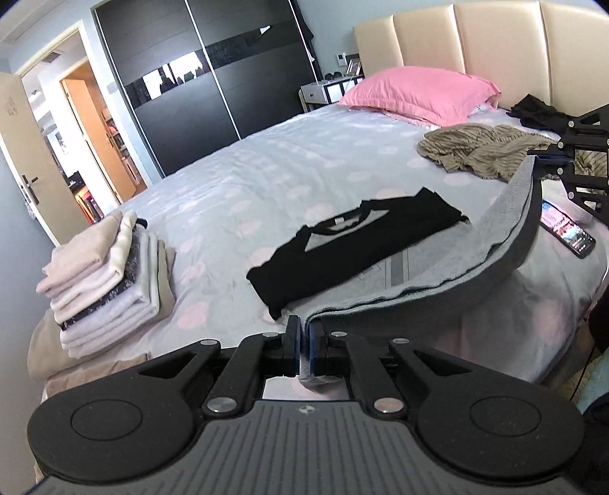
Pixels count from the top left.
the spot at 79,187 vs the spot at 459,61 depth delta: 174 centimetres
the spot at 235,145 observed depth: 152 centimetres
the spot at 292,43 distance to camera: 212 centimetres
